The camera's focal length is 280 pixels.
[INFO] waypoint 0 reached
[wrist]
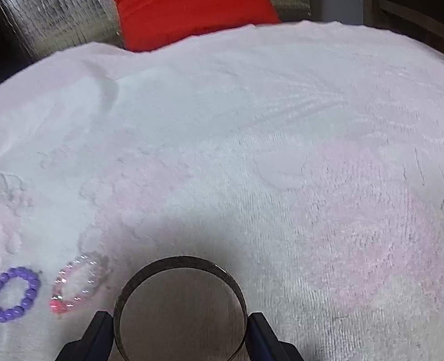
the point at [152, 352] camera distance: 12 centimeters.
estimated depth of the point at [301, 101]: 25 centimeters.
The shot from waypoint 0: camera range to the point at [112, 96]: 37 centimeters.
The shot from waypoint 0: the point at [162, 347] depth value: 12 centimeters.
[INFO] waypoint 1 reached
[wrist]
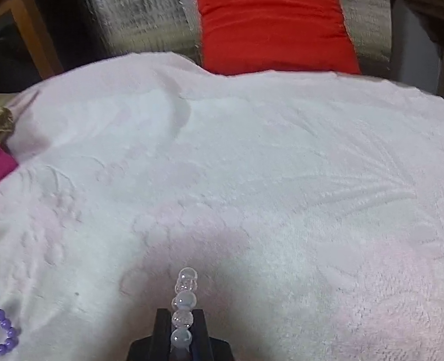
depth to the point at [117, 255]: 21 centimeters.
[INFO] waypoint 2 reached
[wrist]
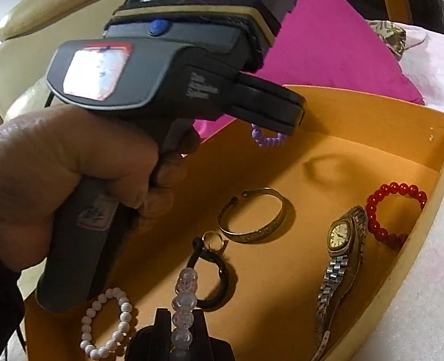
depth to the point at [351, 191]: 23 centimeters.
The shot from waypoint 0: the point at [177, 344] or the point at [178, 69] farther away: The point at [178, 69].
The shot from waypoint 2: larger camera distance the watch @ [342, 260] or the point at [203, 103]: The watch @ [342, 260].
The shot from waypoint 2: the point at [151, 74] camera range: 8 centimeters.
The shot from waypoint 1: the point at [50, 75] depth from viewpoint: 74 centimeters.
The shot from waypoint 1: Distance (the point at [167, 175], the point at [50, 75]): 77 centimeters.
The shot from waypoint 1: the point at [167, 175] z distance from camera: 28 centimeters.
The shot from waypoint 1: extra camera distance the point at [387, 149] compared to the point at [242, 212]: 6 centimeters.
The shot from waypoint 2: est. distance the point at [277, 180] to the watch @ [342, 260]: 12 centimeters.
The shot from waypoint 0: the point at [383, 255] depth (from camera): 14 centimeters.
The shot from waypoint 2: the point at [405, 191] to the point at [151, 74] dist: 22 centimeters.
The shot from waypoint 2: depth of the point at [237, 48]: 9 centimeters.
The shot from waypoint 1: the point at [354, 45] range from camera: 76 centimeters.
